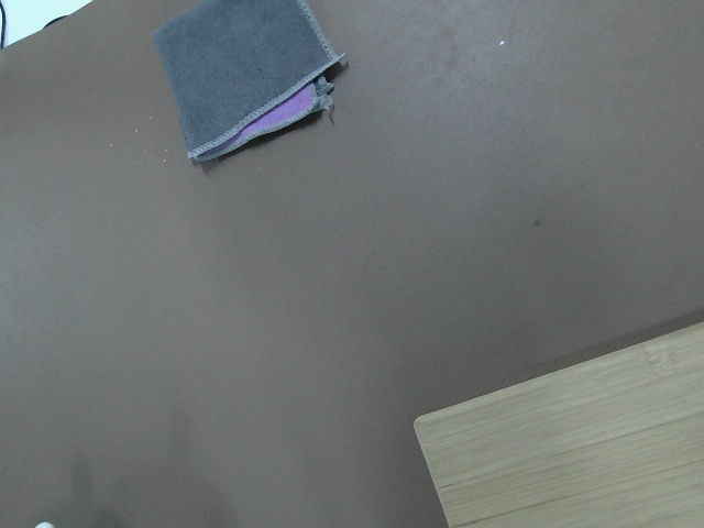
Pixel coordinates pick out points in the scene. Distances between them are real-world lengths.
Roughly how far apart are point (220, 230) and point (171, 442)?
0.545 feet

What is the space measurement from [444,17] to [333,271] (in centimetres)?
19.5

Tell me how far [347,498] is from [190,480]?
122mm

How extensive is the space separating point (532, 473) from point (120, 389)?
1.020 feet

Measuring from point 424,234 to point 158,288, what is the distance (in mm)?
215

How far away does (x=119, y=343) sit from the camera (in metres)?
0.410

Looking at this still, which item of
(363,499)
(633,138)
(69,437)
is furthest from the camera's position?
(69,437)

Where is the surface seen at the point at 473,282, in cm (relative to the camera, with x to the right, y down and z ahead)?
(7.9, 1.3, 33.2)

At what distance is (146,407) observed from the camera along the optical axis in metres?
0.396

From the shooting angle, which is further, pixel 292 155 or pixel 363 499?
pixel 292 155

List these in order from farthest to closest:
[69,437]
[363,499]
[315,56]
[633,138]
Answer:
[69,437] > [315,56] > [363,499] > [633,138]

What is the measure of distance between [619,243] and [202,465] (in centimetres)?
32.5

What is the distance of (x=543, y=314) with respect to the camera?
1.039ft

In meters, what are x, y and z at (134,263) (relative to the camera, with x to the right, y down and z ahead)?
(-0.177, 0.001, 0.413)

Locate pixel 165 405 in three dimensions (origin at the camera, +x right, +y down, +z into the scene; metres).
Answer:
(-0.144, 0.110, 0.391)

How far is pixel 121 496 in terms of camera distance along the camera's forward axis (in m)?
0.394

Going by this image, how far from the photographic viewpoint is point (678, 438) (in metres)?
0.273

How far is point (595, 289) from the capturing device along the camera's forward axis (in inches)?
12.18

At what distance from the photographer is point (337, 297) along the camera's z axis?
0.359 metres

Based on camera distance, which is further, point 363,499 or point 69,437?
point 69,437

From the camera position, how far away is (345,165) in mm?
367

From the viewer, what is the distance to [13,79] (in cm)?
47.5

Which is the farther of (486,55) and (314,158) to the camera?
(314,158)
